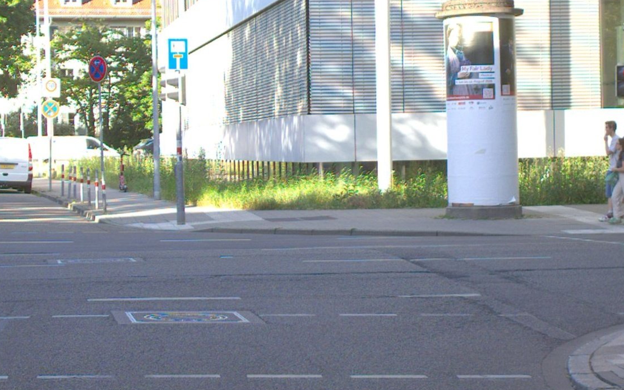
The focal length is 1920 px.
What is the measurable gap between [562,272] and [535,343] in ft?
23.6

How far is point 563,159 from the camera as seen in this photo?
136 ft

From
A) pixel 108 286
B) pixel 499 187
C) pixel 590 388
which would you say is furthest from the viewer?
pixel 499 187

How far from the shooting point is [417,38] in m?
47.4

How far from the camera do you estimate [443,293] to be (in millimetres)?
19329

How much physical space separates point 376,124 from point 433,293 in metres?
28.0

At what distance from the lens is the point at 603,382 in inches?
500

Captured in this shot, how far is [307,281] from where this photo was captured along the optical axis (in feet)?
68.1

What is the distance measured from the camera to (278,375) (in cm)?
1293

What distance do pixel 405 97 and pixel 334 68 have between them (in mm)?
4215

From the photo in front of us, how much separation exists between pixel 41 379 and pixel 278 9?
1673 inches

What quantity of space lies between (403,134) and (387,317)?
2659 cm

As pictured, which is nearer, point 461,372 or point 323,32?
point 461,372

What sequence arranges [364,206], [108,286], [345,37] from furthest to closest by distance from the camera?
[345,37]
[364,206]
[108,286]

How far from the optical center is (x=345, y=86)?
47143mm

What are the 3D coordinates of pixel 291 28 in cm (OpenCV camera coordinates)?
(-58, -459, 5316)

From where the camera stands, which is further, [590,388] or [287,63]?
[287,63]

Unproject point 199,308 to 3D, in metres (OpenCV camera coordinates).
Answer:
(-1.04, 1.04, 17.68)

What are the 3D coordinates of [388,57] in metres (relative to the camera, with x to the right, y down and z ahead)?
(1.89, -3.36, 47.27)

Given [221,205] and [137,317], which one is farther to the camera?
[221,205]

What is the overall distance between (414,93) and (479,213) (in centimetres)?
1141

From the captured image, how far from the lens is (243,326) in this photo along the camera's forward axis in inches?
634

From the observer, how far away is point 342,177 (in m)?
41.7
